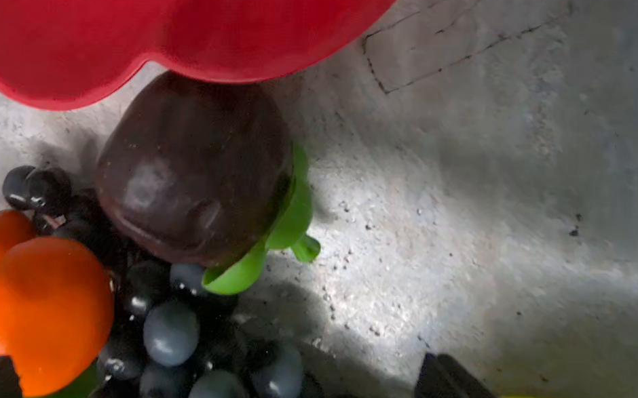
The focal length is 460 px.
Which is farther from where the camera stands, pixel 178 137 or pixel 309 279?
pixel 309 279

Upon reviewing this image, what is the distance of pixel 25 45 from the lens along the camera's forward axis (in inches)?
5.01

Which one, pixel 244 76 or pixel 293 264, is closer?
pixel 244 76

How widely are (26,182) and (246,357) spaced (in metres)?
0.106

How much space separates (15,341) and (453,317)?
13.5cm

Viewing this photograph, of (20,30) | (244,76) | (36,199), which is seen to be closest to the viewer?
(244,76)

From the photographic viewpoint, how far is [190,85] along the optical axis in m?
0.115

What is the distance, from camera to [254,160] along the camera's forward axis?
0.392 feet

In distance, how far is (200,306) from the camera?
155 millimetres

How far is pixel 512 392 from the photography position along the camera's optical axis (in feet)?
0.563

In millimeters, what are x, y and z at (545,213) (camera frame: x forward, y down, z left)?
(155, 2, -64)

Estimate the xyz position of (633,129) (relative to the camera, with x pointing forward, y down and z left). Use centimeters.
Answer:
(14.5, -2.0, -8.2)

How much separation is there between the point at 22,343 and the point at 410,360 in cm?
12.5

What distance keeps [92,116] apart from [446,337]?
0.502ft

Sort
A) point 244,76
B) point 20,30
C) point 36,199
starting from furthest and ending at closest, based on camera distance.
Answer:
point 36,199
point 20,30
point 244,76

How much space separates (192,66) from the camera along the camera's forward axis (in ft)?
0.361

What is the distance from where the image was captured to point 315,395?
0.174m

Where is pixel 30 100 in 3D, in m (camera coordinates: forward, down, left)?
(0.123, -0.027, 0.088)

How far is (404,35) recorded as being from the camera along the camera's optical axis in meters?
0.148

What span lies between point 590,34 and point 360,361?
0.120 metres

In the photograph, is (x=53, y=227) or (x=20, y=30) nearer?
(x=20, y=30)

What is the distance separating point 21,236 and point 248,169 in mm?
116

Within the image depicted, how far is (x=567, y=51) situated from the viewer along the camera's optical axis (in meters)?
0.142
